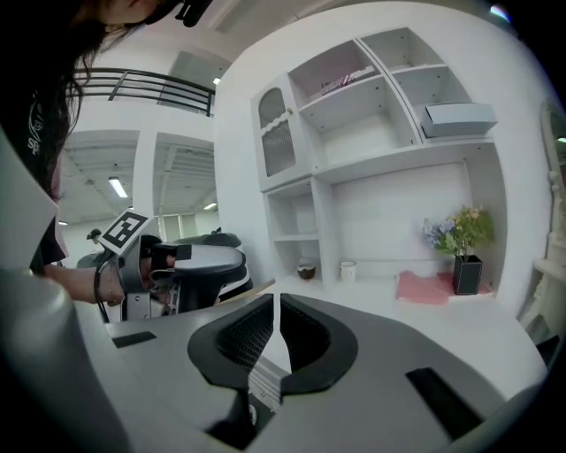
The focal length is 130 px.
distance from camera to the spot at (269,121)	0.602 meters
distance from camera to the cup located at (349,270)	0.568 meters
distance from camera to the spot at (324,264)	0.533 meters
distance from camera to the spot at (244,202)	1.234 meters
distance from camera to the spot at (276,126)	0.576 meters
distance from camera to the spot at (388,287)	0.454 meters
